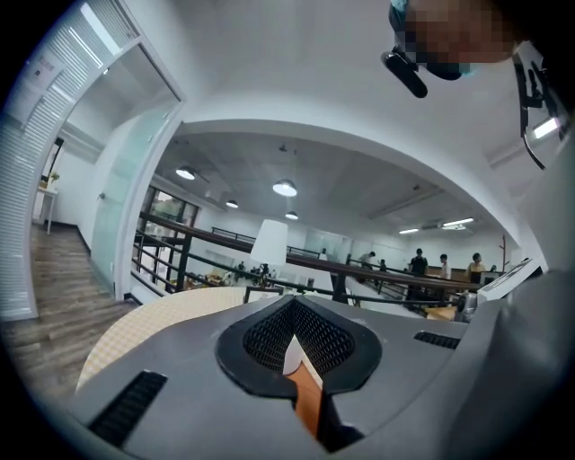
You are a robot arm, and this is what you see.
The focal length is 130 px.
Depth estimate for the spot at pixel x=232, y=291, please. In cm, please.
60.5 cm
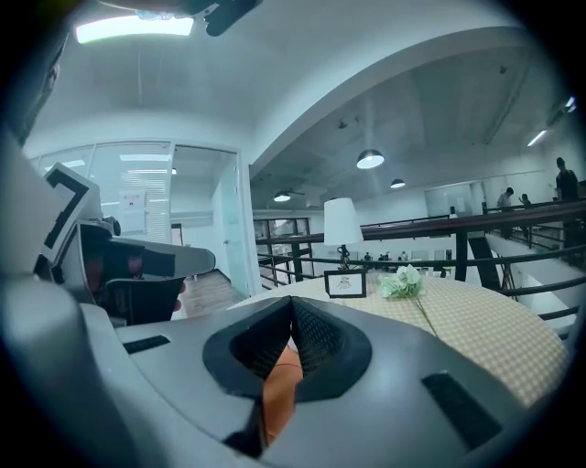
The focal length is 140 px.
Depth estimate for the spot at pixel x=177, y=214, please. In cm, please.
327.8 cm
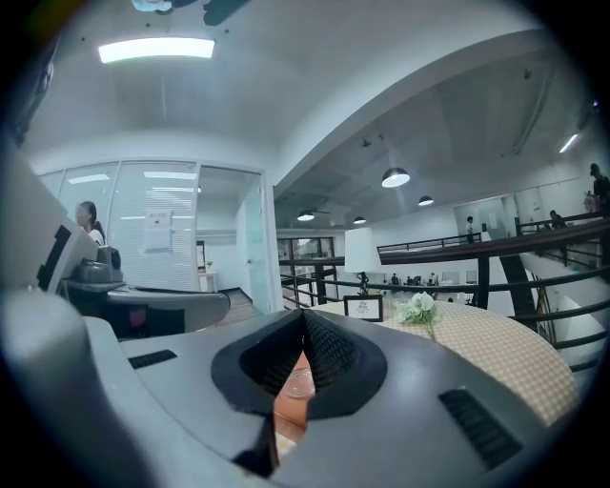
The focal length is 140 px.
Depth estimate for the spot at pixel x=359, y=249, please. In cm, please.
55.3 cm
